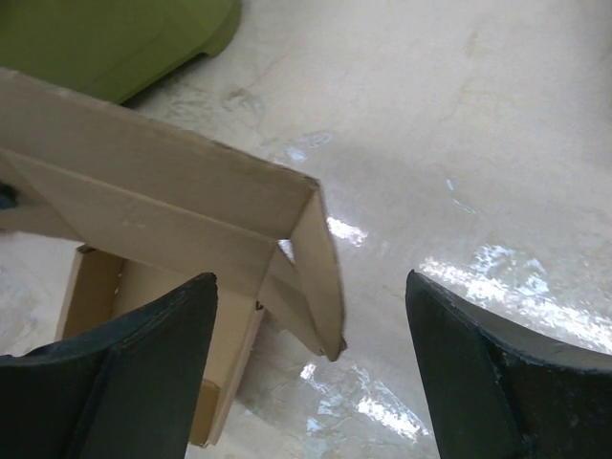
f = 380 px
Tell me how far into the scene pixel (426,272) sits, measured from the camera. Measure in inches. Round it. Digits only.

10

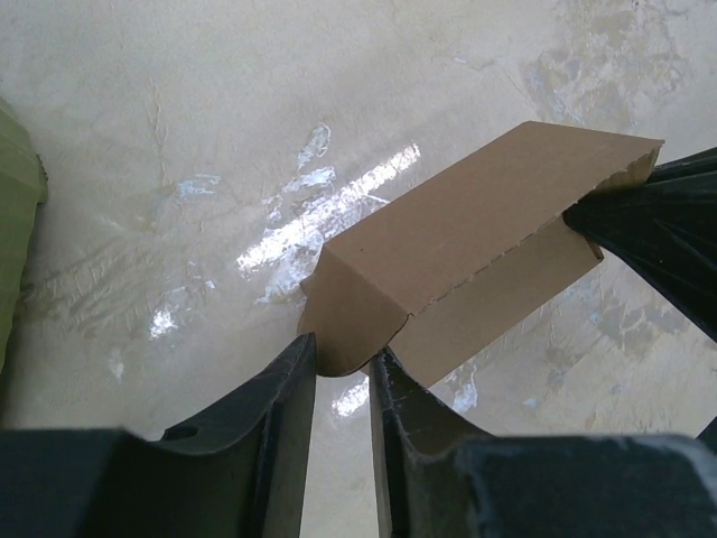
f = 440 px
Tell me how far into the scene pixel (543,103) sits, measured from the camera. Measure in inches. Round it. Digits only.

12

